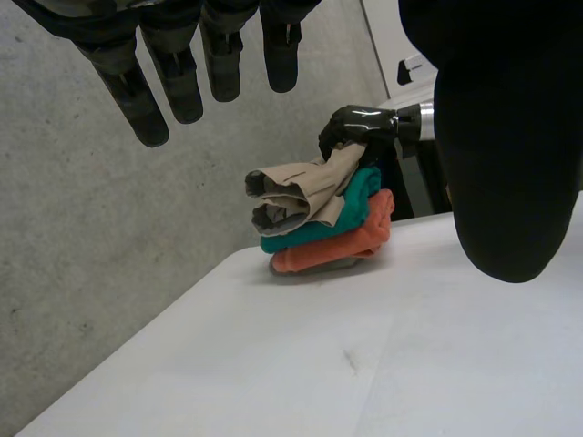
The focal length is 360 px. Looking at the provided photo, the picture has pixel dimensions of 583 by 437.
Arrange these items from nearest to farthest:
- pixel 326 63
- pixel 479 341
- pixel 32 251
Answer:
1. pixel 479 341
2. pixel 32 251
3. pixel 326 63

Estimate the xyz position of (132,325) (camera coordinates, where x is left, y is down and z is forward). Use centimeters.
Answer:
(33.2, 21.6, 73.9)

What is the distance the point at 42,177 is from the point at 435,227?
2.383 feet

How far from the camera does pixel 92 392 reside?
57.8 centimetres

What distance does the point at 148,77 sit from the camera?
0.869m

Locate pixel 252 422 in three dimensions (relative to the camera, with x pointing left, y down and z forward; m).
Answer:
(0.043, 0.220, 0.387)

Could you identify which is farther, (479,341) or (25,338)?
(25,338)

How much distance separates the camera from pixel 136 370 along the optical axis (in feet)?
1.940

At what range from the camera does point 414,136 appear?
597 millimetres

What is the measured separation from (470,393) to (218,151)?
88.6 centimetres

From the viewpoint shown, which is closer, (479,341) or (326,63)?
(479,341)

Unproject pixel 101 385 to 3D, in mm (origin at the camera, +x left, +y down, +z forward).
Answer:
(317, 272, 588)

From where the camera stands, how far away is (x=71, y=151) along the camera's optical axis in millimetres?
693

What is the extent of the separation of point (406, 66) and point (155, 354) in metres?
1.830

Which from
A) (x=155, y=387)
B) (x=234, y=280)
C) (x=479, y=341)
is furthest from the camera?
(x=234, y=280)

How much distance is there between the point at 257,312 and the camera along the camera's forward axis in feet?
2.032

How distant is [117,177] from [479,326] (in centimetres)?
72.3

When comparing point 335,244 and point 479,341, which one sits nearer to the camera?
point 479,341

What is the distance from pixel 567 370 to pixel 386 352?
168mm

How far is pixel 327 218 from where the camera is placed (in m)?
0.545

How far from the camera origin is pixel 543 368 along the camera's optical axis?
1.048 ft

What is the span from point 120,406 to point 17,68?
60.9cm

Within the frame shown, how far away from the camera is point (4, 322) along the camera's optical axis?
563mm
